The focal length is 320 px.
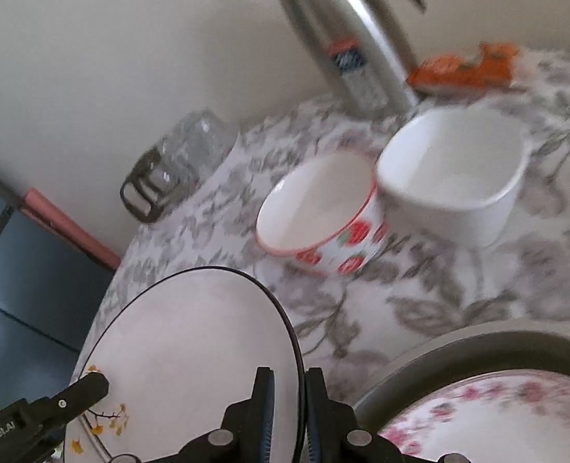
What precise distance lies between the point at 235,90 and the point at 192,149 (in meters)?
0.175

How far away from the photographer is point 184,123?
2.073 feet

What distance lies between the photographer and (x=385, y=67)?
0.337 m

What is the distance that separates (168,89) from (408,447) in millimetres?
758

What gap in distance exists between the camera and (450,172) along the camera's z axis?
25.9 cm

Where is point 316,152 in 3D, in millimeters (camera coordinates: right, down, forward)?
(43, -109, 425)

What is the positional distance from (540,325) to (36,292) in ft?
5.014

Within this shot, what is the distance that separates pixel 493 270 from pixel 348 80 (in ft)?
0.925

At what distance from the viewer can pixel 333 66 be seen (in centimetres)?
35.5

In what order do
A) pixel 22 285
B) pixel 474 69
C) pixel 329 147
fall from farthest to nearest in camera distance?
1. pixel 22 285
2. pixel 329 147
3. pixel 474 69

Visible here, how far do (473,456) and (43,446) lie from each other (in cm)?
28.8

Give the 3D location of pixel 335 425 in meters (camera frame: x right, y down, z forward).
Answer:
(0.014, 0.052, 0.074)

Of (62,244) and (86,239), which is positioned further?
(86,239)

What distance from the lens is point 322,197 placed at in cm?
31.5

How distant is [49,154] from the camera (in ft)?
3.069

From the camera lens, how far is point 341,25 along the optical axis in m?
0.313

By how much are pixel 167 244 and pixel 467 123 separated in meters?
0.478

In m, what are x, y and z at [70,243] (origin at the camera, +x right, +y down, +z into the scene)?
(-1.026, 0.011, 1.283)

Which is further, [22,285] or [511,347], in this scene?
[22,285]

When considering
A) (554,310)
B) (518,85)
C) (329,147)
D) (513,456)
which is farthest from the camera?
(329,147)

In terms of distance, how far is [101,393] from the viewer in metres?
0.163

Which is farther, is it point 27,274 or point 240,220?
point 27,274

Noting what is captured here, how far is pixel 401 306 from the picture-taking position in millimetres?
217
